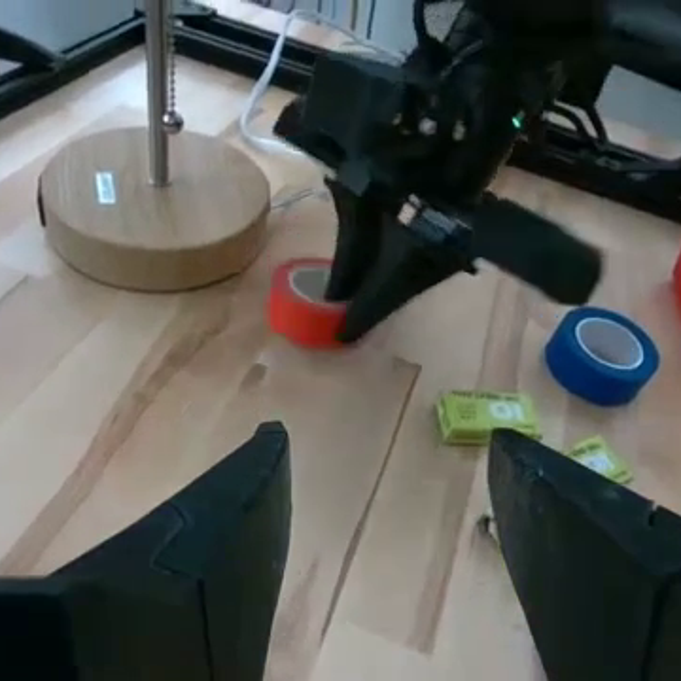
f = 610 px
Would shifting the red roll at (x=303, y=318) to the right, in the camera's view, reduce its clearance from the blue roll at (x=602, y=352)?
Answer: yes
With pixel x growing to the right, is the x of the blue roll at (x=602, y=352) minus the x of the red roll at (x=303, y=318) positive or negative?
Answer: positive
